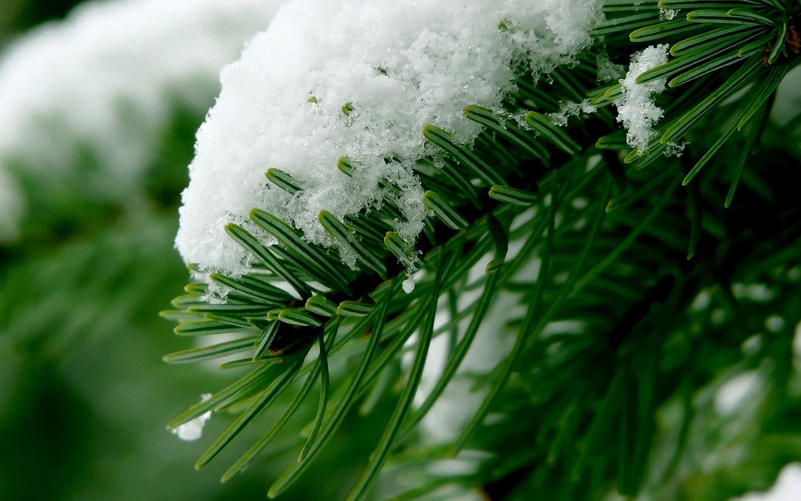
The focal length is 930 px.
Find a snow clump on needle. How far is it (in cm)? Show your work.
Pixel: (641, 97)
Edges: (633, 147), (650, 46)
Size in pixels = √((650 - 633)² + (147 - 46)²) = 102 px
Actual size ≈ 1.5 cm
Distance from the camera = focal length · actual size / size in pixels = 930 · 1.5 / 102 = 13.7 cm
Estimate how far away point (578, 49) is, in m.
0.146
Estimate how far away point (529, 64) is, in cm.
14.9
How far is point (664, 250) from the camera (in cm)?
17.9
